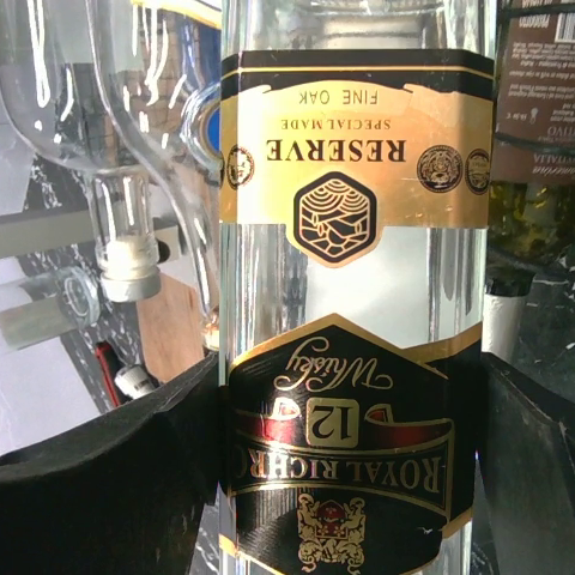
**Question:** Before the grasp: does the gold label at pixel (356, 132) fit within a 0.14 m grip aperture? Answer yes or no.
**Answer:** yes

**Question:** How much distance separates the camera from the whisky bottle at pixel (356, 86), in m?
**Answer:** 0.106 m

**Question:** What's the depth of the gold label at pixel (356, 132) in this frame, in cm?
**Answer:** 10.7 cm

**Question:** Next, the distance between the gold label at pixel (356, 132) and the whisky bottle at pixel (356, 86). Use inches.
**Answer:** 0.4 in

